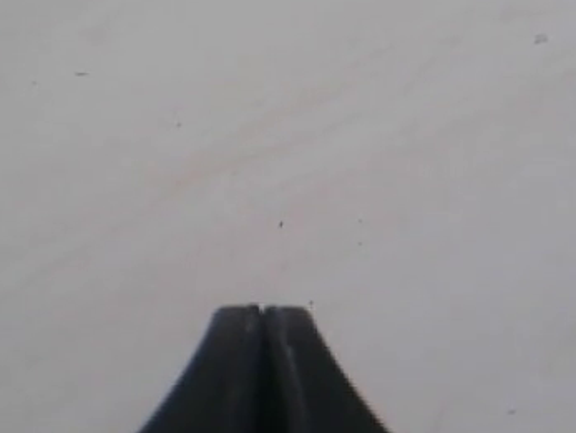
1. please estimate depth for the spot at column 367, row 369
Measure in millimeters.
~306 millimeters
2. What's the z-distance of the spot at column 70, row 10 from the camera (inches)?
~11.6 inches
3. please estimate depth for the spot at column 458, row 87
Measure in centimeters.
~30.2 centimeters
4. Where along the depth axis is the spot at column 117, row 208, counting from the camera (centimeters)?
~29.9 centimeters
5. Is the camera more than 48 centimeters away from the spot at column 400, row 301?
no
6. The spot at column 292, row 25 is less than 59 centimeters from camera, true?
yes
